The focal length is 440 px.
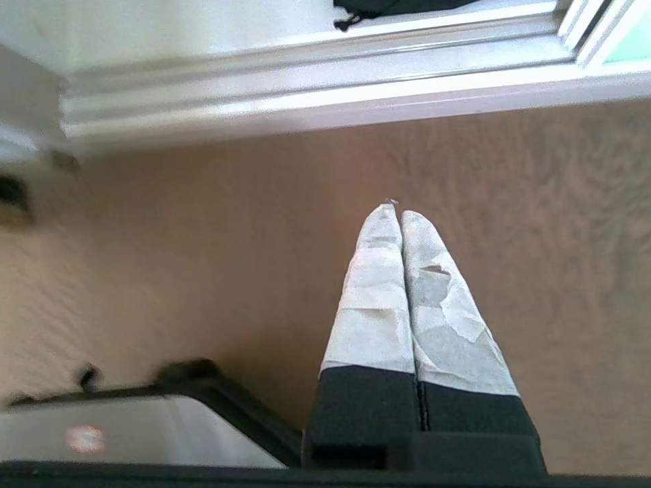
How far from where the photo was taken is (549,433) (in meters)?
0.605

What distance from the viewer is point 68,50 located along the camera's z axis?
28.01 inches

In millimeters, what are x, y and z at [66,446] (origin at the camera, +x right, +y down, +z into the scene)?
(-258, 203, 454)

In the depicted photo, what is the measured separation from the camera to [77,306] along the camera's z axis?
770 millimetres

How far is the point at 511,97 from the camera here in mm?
611

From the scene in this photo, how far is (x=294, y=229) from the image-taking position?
697 millimetres

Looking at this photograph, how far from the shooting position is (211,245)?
2.382ft

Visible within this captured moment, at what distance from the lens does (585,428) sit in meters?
0.597

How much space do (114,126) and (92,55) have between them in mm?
117

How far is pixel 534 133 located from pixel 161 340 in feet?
2.194

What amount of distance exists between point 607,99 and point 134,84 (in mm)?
707

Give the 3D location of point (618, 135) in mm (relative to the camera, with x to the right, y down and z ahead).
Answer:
(425, -157, 604)

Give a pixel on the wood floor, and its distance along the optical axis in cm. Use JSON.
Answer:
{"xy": [598, 271], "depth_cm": 60.1}

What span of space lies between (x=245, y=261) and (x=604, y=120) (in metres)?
0.582

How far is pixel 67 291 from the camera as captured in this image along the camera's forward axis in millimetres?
776
